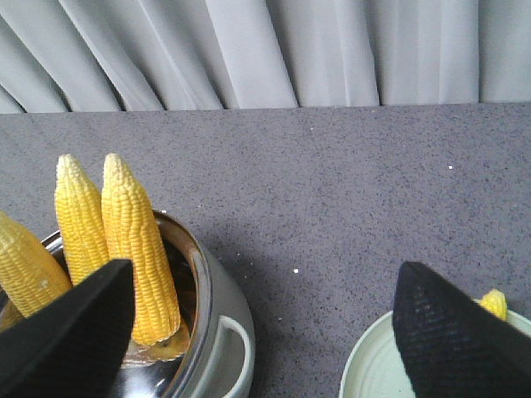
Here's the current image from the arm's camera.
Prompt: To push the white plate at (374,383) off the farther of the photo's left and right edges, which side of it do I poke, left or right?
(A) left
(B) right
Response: B

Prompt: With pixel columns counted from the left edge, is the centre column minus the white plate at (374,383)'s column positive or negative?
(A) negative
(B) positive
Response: A

